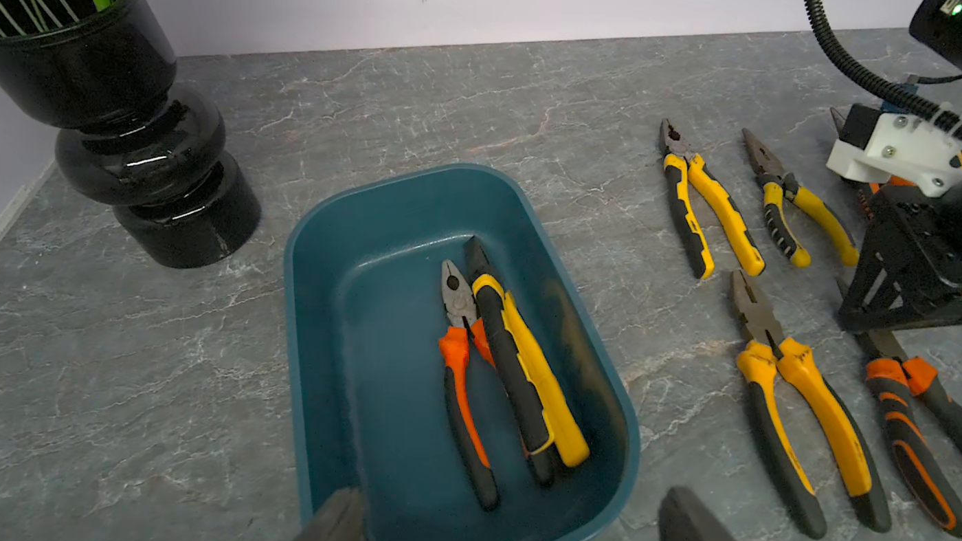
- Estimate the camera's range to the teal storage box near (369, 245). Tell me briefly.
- About 36.6 cm.
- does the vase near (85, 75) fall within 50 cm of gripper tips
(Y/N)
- Y.
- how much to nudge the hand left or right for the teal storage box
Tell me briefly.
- 10.4 cm left, more or less.
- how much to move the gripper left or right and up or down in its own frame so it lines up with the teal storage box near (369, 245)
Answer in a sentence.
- In the end effector's frame, pointing the fingers straight at the teal storage box near (369, 245) calls for a shift of 10.4 cm left and 7.3 cm down.
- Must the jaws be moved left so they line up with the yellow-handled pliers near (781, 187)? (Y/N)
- N.
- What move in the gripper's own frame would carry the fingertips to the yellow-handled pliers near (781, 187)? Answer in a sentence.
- You'd move 24.4 cm right, 4.8 cm down and 32.2 cm forward.
